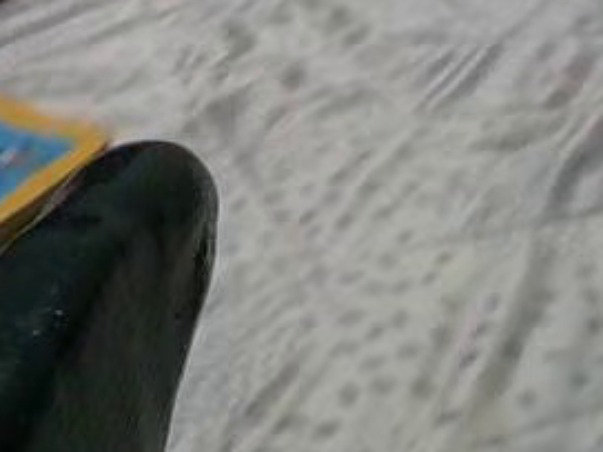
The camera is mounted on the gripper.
Operator: I'd like to know which is nearer the camera: the point at (x=601, y=422) or the point at (x=18, y=147).
a) the point at (x=601, y=422) b) the point at (x=18, y=147)
Robot: a
Operator: For the log: distance between the point at (x=125, y=213) and the point at (x=193, y=291)? (Unit: cm)
Robot: 2.3 cm
Operator: Please tell me whether the point at (x=307, y=433) or the point at (x=125, y=213) is farther from the camera.
a) the point at (x=307, y=433) b) the point at (x=125, y=213)
Robot: a
Operator: Please tell me the depth of the point at (x=193, y=291) as seen from the camera.
a) 30.0 cm b) 10.3 cm c) 6.0 cm d) 17.6 cm
Robot: b
Operator: distance from camera to the point at (x=236, y=291)?
a) 53.9 cm b) 89.7 cm c) 32.4 cm d) 19.5 cm
Robot: c
Operator: How far apart, point to point, are the point at (x=18, y=147) and the point at (x=601, y=422)?
a) 17.5 cm b) 25.0 cm c) 12.2 cm
Robot: b
Operator: For the log: distance between the point at (x=307, y=433) and the point at (x=519, y=200)?
a) 30.5 cm b) 16.0 cm c) 110.8 cm d) 58.1 cm
Robot: b
